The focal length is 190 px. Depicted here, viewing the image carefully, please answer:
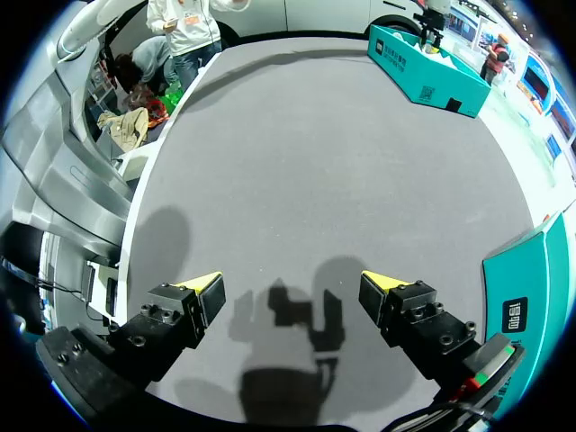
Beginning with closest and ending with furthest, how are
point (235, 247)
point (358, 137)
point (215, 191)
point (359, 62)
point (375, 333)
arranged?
point (375, 333)
point (235, 247)
point (215, 191)
point (358, 137)
point (359, 62)

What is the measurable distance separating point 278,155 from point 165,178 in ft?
0.752

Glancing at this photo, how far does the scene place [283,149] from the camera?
308mm

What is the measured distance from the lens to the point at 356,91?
15.11 inches

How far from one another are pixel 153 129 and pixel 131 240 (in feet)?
6.715

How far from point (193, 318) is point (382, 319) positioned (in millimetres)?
88

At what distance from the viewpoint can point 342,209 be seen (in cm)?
25.4

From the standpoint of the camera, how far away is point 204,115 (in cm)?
38.8

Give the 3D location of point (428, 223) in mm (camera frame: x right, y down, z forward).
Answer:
(204, 25, 231)

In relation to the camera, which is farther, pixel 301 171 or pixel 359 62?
pixel 359 62

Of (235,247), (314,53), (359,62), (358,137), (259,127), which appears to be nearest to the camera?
(235,247)

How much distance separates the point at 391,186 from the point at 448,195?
119mm

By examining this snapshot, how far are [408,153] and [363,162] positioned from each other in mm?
99

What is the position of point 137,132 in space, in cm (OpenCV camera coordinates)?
(-133.8, -64.3, 114.9)

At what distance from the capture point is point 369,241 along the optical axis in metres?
0.231

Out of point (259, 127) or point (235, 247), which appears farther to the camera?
point (259, 127)

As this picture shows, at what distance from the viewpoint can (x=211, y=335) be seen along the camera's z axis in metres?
0.190

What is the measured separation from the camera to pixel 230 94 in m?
0.420

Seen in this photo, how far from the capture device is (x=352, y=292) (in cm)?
20.5

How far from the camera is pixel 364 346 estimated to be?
17.1 cm

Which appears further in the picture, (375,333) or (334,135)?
(334,135)

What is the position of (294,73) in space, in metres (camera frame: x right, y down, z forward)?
(0.007, -0.376, 0.442)

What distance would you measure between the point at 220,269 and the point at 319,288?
12.8 cm
